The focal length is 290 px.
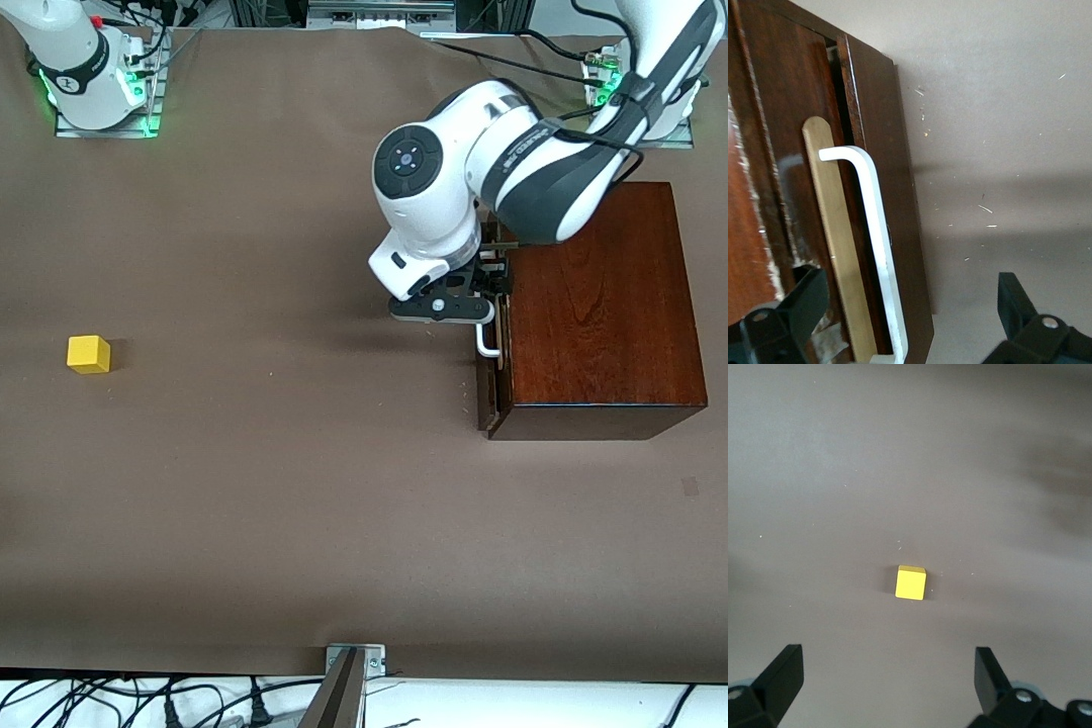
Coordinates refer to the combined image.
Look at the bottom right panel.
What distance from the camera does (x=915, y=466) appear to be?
1.783 ft

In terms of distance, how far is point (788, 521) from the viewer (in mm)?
562

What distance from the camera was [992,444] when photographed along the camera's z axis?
535 millimetres

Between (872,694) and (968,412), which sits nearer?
(968,412)

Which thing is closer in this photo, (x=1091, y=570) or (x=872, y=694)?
(x=1091, y=570)

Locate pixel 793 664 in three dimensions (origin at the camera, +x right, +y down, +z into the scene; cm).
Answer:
(-5.5, 5.6, 13.9)

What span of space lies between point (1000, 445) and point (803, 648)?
0.553 meters

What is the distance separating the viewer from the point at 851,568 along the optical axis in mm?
572

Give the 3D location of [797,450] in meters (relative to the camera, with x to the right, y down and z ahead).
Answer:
(-0.209, -0.177, 0.544)

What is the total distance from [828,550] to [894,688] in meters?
0.316

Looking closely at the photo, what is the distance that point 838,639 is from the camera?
59.4cm

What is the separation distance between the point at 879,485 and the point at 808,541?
0.572ft

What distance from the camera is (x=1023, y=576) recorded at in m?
0.568

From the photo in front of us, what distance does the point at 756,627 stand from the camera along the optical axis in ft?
1.946

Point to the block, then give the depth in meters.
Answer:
[910,583], 0.526 meters

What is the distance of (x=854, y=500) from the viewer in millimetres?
554

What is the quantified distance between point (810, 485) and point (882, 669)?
1.297ft

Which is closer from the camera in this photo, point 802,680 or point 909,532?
point 802,680
